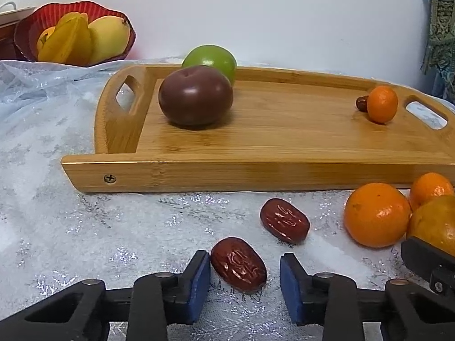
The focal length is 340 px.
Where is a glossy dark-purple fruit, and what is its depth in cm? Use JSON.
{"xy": [195, 95], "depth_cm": 26.8}
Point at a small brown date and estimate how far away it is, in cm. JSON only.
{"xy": [282, 219], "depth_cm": 18.9}
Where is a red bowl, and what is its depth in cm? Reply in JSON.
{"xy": [29, 28], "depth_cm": 44.9}
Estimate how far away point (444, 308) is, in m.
0.076
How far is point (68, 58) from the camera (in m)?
0.428
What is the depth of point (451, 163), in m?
0.244
